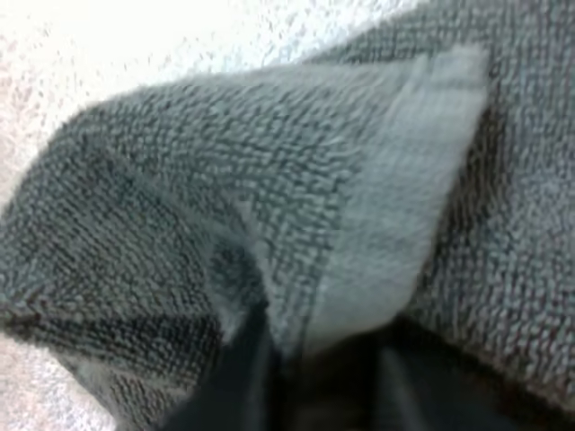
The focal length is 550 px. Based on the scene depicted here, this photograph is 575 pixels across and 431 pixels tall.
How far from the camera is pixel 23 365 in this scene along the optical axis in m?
0.22

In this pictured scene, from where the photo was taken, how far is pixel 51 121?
0.22 metres

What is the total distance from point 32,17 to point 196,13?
0.275 ft

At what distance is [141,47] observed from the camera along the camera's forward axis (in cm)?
19.5

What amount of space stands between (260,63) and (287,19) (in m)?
0.01

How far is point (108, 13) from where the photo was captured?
203mm

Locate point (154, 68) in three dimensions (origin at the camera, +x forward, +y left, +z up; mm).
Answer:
(192, 49, 54)

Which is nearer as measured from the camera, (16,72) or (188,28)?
(188,28)

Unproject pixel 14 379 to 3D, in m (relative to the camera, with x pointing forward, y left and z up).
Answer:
(0.225, 0.114, -0.064)

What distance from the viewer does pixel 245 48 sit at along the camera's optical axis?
17.4cm

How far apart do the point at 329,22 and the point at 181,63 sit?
55 millimetres

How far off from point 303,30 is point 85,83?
9.2 centimetres

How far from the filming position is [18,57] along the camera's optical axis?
8.92 inches

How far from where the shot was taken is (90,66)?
20.7cm

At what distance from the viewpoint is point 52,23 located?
21.7 cm

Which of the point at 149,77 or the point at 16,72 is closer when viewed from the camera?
the point at 149,77

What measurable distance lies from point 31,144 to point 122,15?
0.213ft

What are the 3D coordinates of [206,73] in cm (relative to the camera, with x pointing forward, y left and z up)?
(18.2, 2.9, 5.0)

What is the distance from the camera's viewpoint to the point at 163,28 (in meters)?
0.19

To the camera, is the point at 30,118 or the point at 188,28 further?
the point at 30,118

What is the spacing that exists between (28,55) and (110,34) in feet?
0.15
